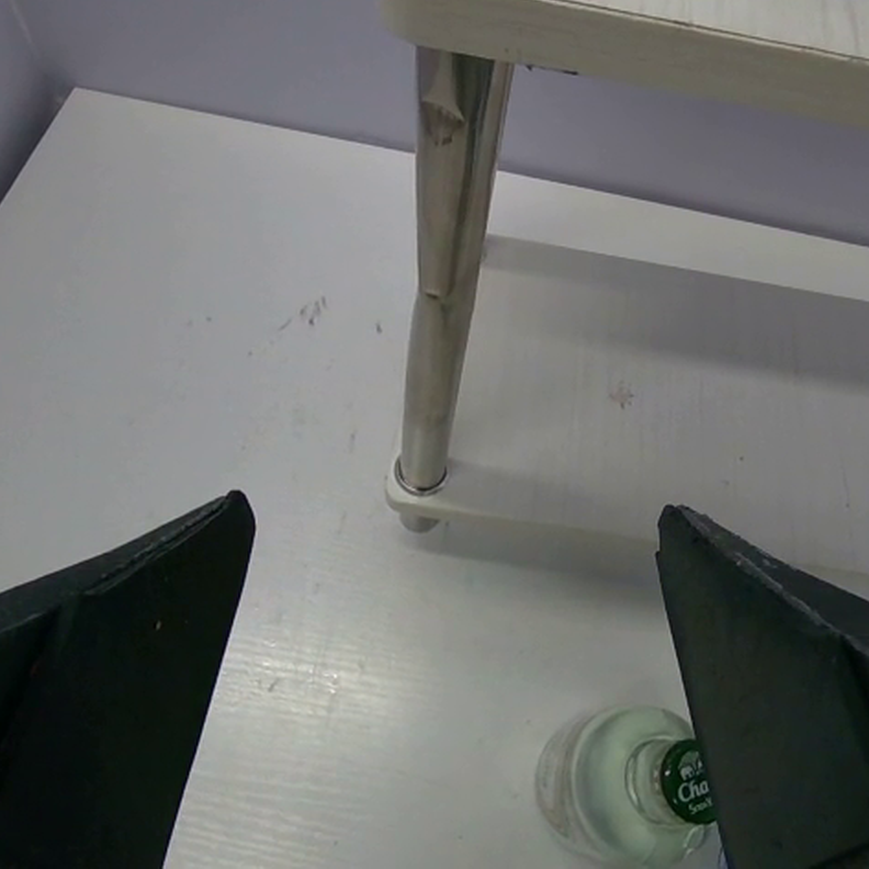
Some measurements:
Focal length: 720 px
Q: How big is the sideways gap from the hand to the small bottle seen at <623, 796>, and which way?
A: 2.4 inches to the right
Q: depth from camera for the small bottle seen at <623, 796>
A: 10.8 inches
